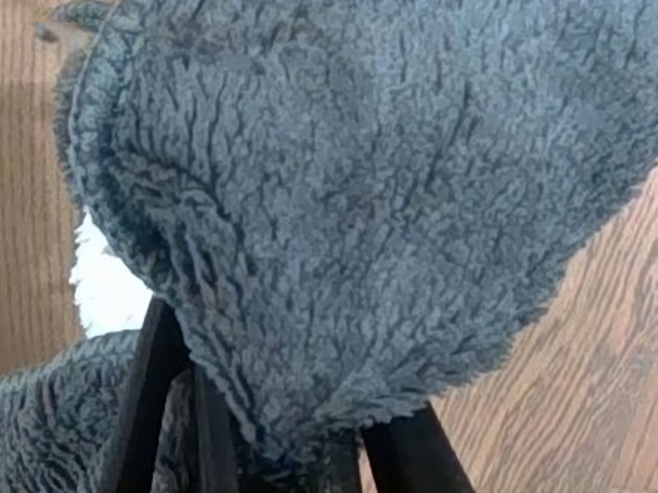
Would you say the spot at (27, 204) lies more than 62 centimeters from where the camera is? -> No.
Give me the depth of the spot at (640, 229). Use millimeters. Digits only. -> 492
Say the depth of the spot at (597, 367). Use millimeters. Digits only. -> 515
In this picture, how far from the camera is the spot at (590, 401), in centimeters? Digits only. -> 52.2
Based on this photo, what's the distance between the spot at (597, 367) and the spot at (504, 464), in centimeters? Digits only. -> 7.1
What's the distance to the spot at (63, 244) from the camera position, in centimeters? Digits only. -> 45.7
